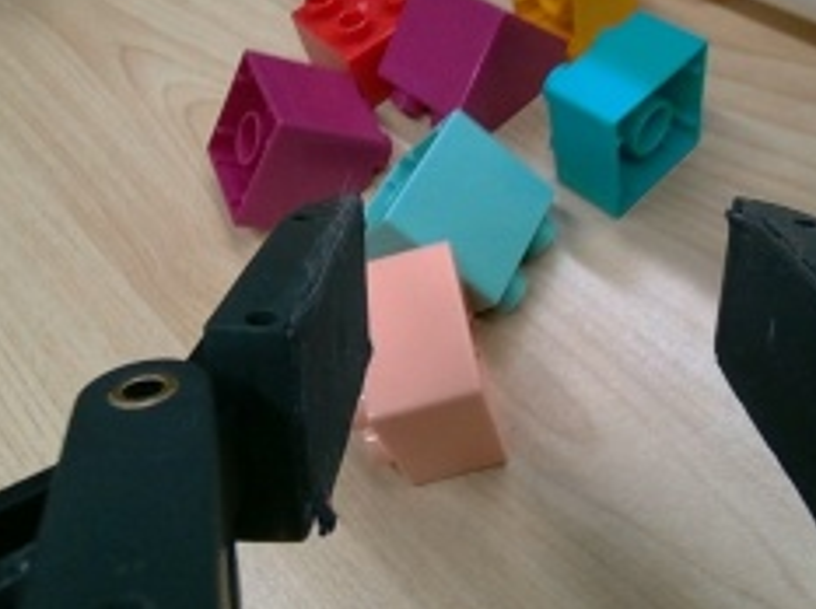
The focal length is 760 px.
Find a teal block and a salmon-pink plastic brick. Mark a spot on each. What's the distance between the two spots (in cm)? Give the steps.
Teal block: at (625, 99), depth ≈ 15.4 cm
Salmon-pink plastic brick: at (425, 418), depth ≈ 12.4 cm
Gap across the image ≈ 6.9 cm
Depth gap = 15.4 − 12.4 = 3.0 cm
Total distance = √(gap across the image² + depth gap²) = √(6.9² + 3.0²) = 7.5 cm
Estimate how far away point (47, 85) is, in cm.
24.5
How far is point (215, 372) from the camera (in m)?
0.07
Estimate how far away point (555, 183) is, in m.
0.18
